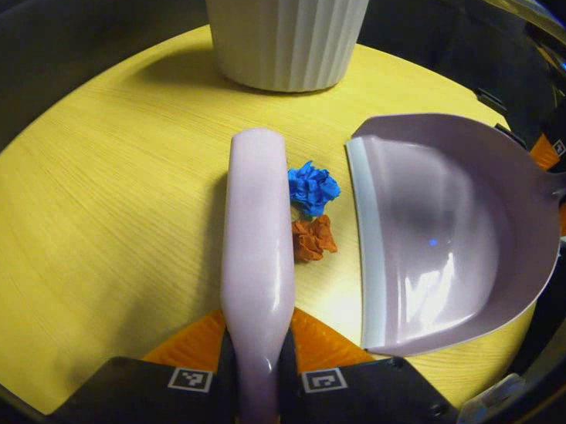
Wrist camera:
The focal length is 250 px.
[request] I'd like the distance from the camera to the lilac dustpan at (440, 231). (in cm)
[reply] Around 18.6 centimetres.
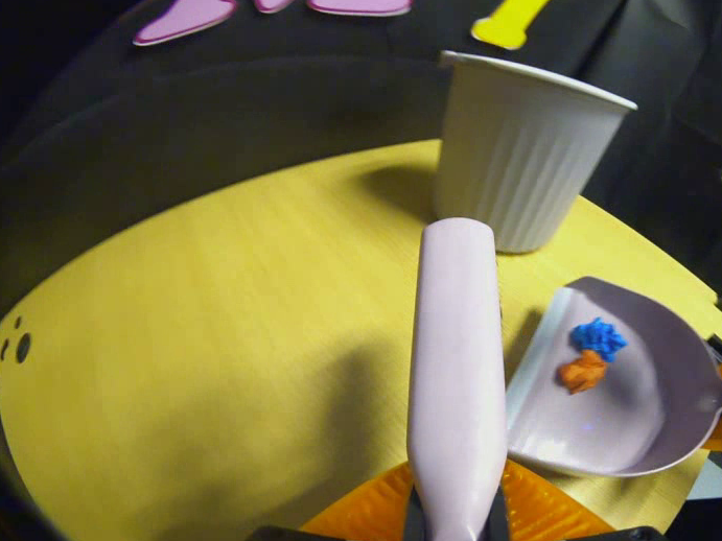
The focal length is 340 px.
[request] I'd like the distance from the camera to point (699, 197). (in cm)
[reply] Around 48.7 centimetres.
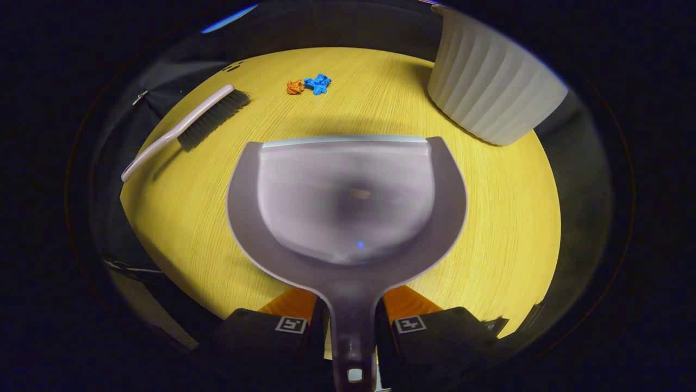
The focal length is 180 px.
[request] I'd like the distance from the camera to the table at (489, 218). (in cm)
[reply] Around 15.5 centimetres.
